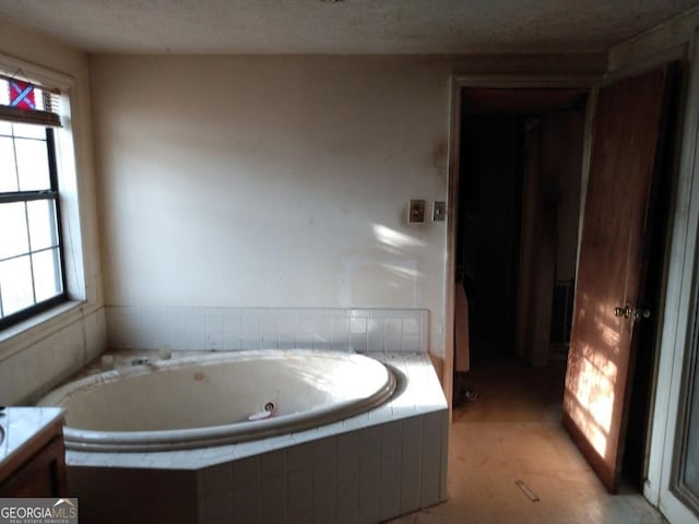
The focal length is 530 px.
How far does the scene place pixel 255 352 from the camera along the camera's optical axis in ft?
10.2

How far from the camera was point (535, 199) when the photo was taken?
13.7 ft

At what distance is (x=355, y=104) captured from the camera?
299cm

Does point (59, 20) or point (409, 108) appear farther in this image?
point (409, 108)

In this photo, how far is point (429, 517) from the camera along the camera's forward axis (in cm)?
239

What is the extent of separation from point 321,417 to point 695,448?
1.53 meters

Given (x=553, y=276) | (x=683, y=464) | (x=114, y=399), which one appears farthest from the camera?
(x=553, y=276)

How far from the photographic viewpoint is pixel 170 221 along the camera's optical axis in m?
3.12

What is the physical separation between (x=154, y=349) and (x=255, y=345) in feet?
1.99

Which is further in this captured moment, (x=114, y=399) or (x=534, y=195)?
(x=534, y=195)

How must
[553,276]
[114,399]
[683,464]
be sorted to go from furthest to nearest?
[553,276], [114,399], [683,464]

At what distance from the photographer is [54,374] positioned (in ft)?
8.73

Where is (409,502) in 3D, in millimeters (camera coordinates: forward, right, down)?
(2412, 271, 1095)

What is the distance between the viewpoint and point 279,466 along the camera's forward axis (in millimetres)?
2090

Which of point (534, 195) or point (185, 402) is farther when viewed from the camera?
point (534, 195)

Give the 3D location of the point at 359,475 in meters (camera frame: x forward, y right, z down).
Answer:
(2.26, 0.04, 0.91)

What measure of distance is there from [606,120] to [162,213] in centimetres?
248

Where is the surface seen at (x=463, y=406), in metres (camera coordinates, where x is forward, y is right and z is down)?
(3.50, 0.75, 0.96)

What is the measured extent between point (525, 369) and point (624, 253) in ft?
6.36

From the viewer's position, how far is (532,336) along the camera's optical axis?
422cm

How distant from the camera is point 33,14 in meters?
2.22

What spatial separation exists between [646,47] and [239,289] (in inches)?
96.9

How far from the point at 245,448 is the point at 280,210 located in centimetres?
145
